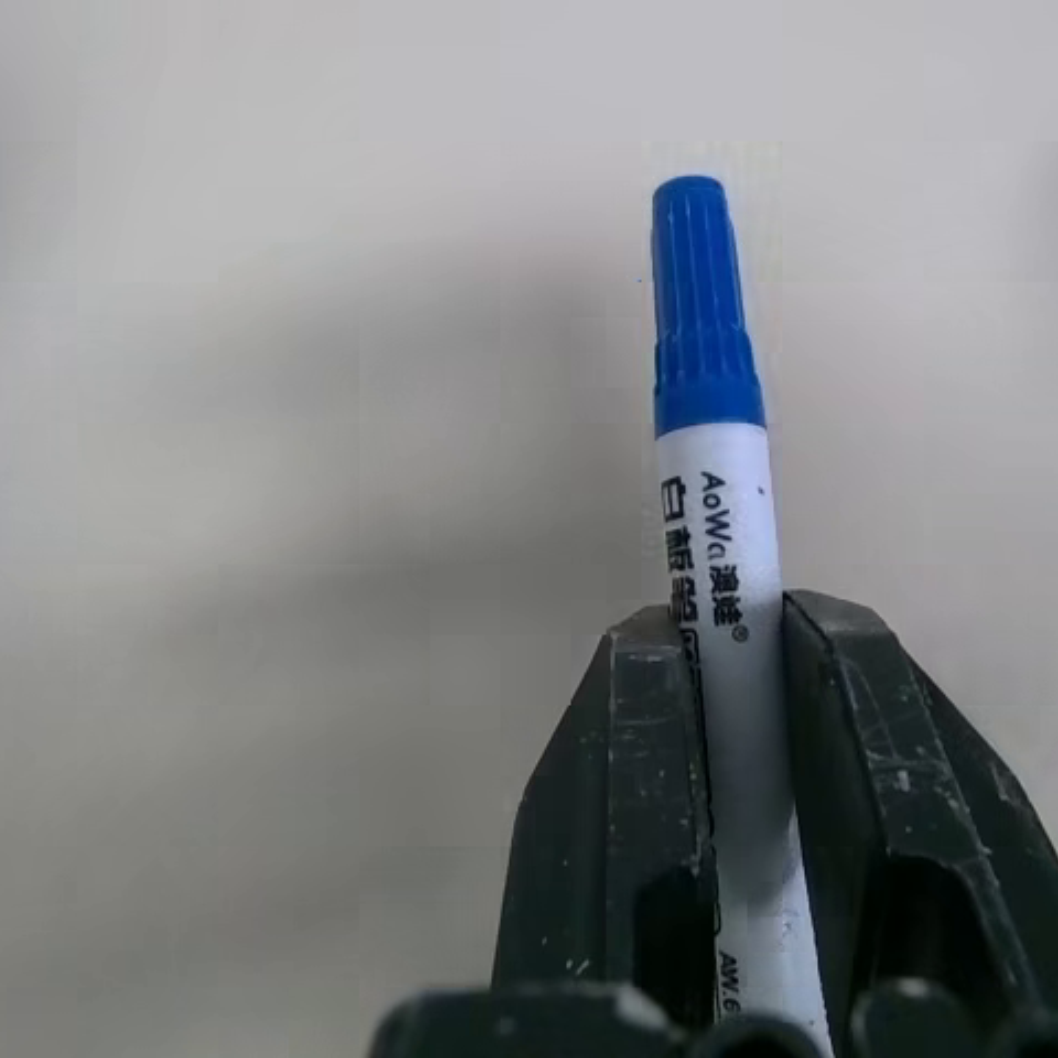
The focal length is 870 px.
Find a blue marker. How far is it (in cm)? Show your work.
Position in the image: (713, 439)
Edge pixels: (677, 619), (780, 608)
Size in pixels = √((780 - 677)² + (619 - 608)²) = 104 px
True size ≈ 1.1 cm
Depth = focal length × true size / size in pixels = 870 × 1.1 / 104 = 9.2 cm
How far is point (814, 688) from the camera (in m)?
0.083
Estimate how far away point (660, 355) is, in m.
0.104
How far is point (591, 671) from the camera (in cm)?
8.2
